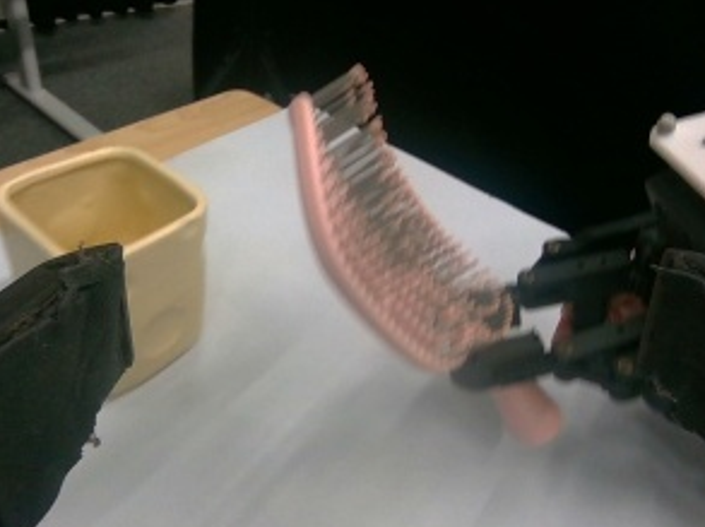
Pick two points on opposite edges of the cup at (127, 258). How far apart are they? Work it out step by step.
Real size ≈ 12.6 cm
Edges: (53, 165), (193, 340)
Apparent size = √((193 - 53)² + (340 - 165)²) = 224 px
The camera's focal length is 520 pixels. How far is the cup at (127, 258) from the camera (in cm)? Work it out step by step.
Depth = focal length × real size / apparent size = 520 × 12.6 / 224 = 29.2 cm
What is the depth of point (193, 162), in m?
0.490
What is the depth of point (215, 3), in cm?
141.0
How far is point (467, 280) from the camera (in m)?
0.220
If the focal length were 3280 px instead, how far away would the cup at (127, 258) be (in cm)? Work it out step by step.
Depth = focal length × real size / apparent size = 3280 × 12.6 / 224 = 184.5 cm
